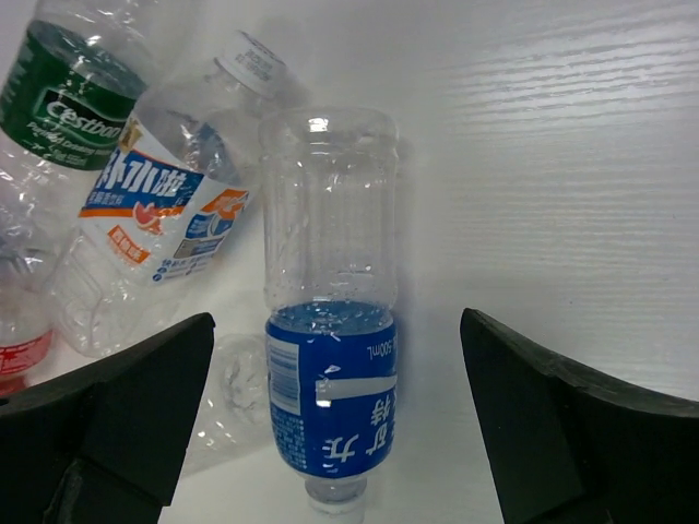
1. Relative to the hand, does the red-white label at x=18, y=357 fall on the left or right?
left
2. hmm, the white cap at x=246, y=59... left of my hand or right?
left
